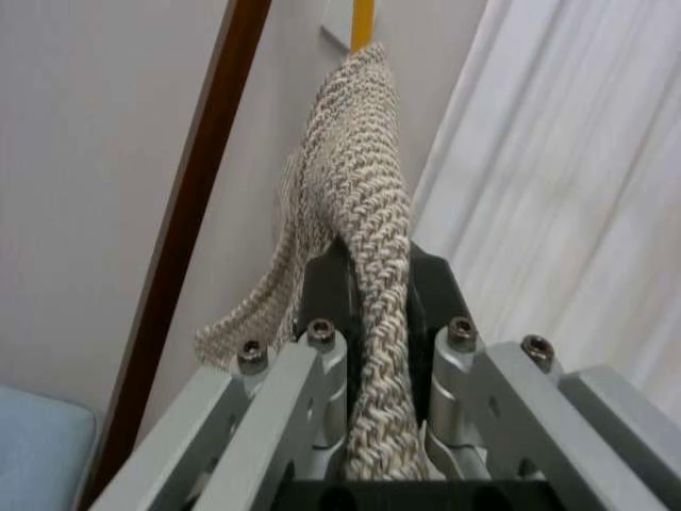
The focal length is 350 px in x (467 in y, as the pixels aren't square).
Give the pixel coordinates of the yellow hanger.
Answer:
(363,25)

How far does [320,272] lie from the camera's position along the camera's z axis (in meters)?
0.12
